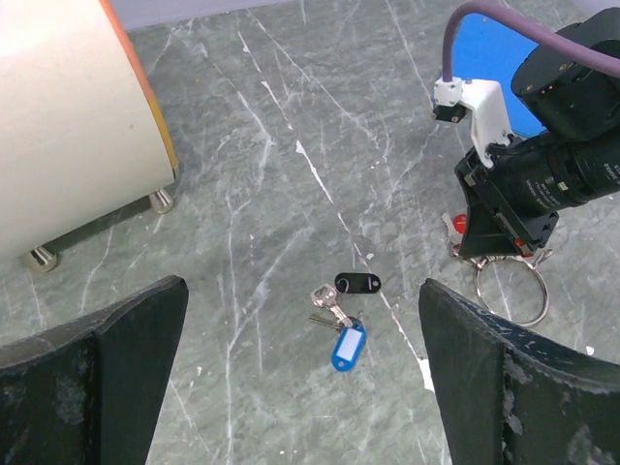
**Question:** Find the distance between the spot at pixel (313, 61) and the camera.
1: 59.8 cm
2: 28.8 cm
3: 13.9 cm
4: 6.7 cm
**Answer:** 1

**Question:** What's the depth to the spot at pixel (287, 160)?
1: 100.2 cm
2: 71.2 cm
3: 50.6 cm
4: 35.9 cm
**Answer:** 3

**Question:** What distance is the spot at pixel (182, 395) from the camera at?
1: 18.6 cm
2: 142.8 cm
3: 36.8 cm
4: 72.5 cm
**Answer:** 3

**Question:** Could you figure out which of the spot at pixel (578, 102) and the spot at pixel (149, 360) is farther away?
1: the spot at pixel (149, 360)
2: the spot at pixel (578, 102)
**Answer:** 2

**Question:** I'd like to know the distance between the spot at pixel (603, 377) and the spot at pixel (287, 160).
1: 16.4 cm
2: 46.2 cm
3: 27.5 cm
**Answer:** 2

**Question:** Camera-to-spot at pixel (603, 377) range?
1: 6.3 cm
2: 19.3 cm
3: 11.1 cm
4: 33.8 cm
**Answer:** 1

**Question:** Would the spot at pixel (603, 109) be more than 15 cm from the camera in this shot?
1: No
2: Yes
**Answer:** 2

